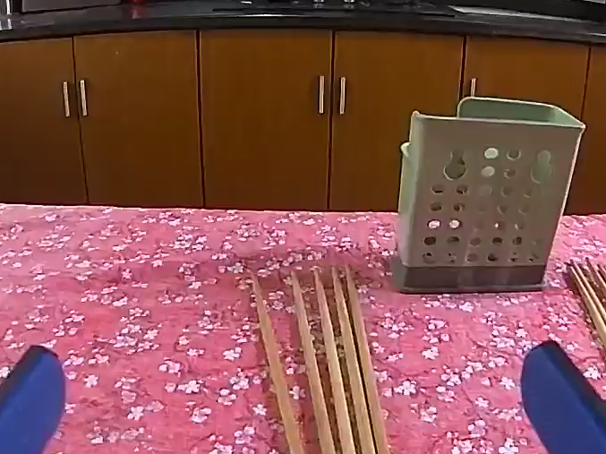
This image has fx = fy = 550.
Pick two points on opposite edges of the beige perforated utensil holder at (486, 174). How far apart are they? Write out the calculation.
Real size ≈ 15.5 cm
Opposite edges: (479, 290), (495, 98)
Size in pixels = √((495 − 479)² + (290 − 98)²) = 193 px
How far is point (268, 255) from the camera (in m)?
0.467
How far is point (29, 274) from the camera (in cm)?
41.9
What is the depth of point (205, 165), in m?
1.632
